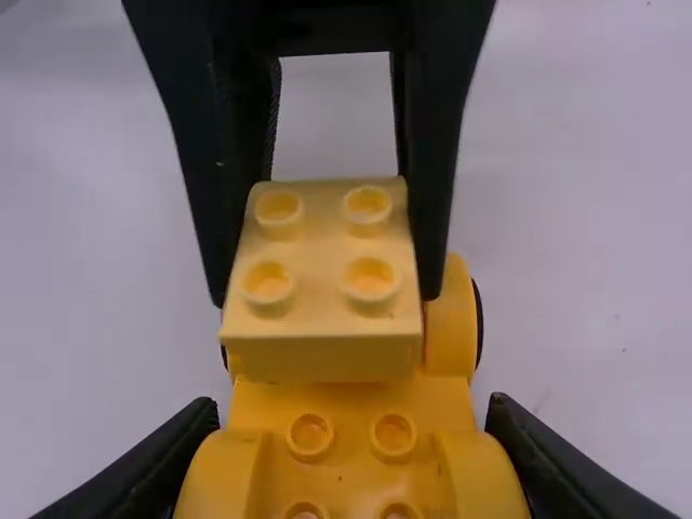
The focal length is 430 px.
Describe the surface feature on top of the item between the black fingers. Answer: Raised round studs with hollow centres
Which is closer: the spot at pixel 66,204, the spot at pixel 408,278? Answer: the spot at pixel 408,278
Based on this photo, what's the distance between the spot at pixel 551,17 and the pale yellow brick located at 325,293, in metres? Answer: about 0.324 metres
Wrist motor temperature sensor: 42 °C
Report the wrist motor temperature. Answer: 42 °C
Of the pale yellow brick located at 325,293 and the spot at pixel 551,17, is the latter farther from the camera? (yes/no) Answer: yes
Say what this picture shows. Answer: Two black gripper fingers are around a pale yellow toy brick above a yellow studded toy piece with rounded sides, over a pale surface.
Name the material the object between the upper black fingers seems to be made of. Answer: Plastic
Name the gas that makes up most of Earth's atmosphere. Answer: Nitrogen makes up most of Earth's atmosphere.
